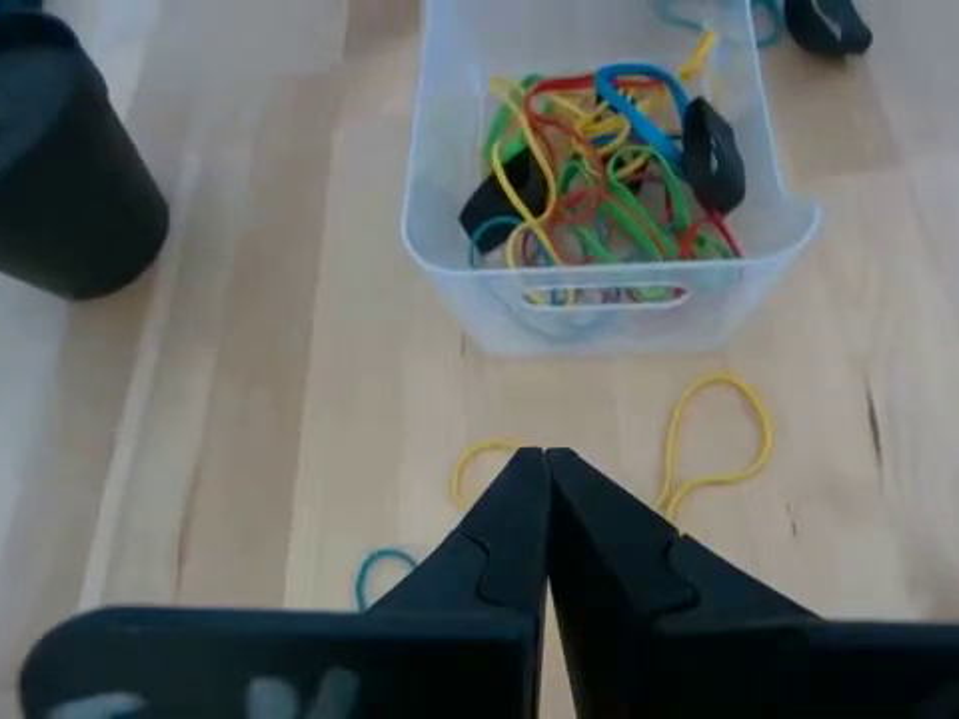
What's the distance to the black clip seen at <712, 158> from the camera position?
Estimated at 27.2 cm.
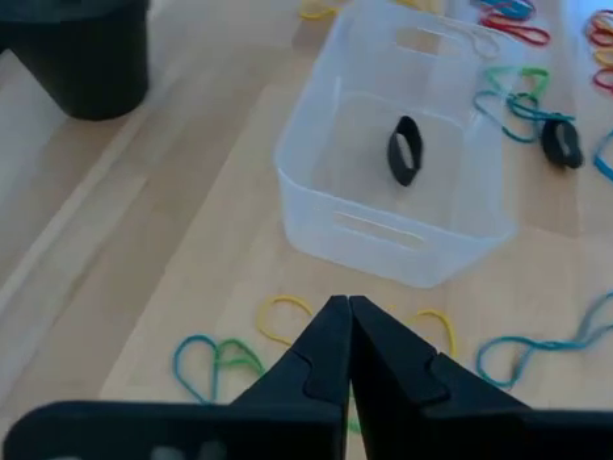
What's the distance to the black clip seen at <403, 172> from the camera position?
Estimated at 33.0 cm.
